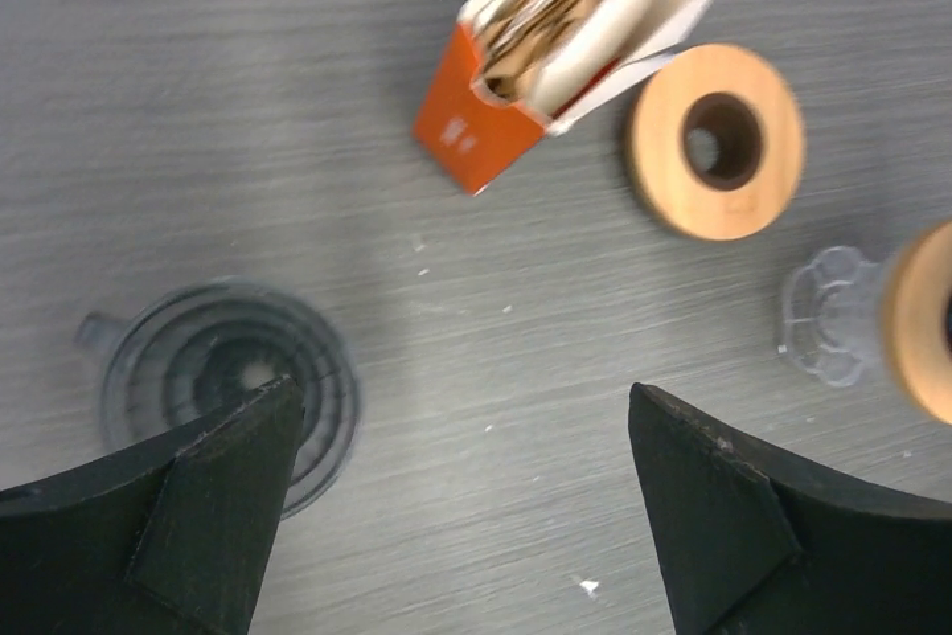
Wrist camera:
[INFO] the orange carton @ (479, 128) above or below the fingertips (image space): above
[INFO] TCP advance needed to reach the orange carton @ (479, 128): 5.5 in
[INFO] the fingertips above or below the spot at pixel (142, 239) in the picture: below
